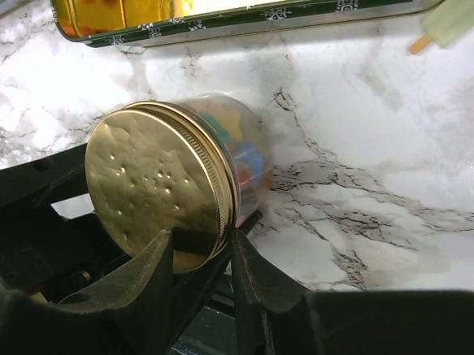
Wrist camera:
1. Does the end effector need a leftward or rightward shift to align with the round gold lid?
left
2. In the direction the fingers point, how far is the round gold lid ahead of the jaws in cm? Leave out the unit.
1.7
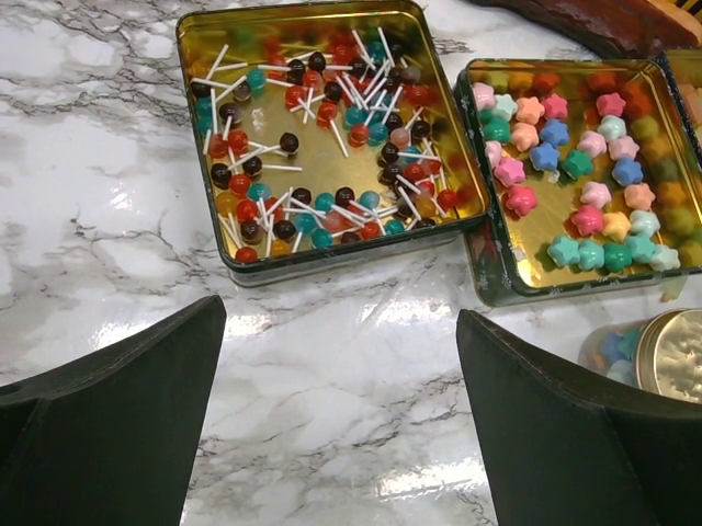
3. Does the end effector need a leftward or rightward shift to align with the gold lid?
right
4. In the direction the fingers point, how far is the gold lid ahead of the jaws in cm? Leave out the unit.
4.1
